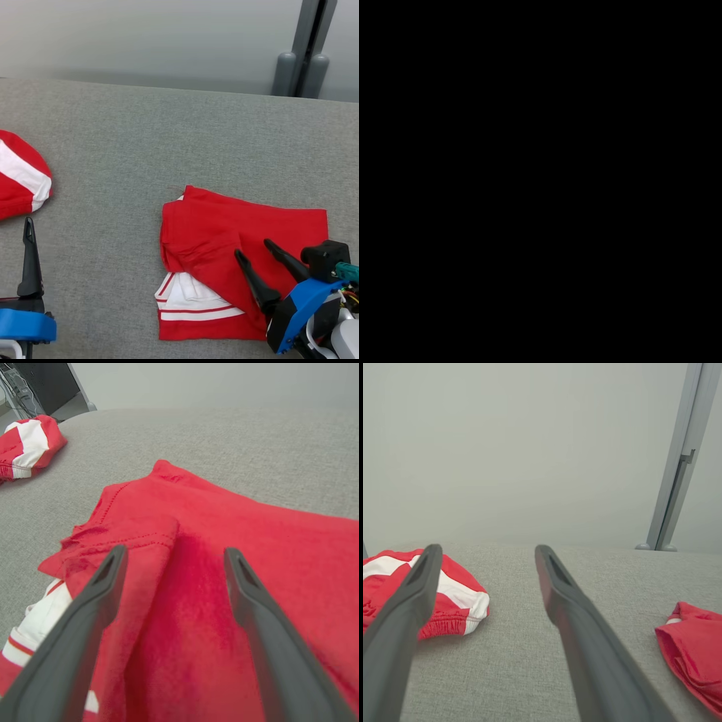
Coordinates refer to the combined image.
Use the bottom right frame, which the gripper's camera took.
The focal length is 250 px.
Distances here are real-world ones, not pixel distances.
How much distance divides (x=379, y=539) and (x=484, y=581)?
26.73 inches

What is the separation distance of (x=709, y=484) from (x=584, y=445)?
0.324 m

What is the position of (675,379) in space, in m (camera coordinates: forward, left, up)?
(0.572, -0.292, 0.360)

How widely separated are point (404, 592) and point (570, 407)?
25.07 inches

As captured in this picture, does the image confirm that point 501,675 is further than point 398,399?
No

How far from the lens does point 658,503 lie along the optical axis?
2.314ft

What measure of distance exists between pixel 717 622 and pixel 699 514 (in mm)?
540

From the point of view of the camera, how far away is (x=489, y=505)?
2.353 feet

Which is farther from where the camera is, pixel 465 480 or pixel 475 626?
pixel 465 480

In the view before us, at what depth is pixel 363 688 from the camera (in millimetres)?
49

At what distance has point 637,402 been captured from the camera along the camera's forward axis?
59.4cm

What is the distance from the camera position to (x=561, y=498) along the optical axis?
70.2 centimetres

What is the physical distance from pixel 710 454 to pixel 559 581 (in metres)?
0.721

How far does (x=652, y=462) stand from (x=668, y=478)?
0.197 ft

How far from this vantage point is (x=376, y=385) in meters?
0.565

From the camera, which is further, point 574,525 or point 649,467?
point 574,525

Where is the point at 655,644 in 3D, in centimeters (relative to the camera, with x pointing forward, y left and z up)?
(25.9, -10.8, -10.0)

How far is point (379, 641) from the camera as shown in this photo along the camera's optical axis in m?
0.058

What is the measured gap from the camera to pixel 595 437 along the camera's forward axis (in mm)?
628

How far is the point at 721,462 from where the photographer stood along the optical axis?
651mm

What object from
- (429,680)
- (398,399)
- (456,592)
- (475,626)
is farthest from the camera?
(398,399)

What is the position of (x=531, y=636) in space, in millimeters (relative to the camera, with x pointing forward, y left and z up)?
(255, 11, -98)

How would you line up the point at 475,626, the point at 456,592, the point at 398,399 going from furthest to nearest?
the point at 398,399 > the point at 456,592 > the point at 475,626
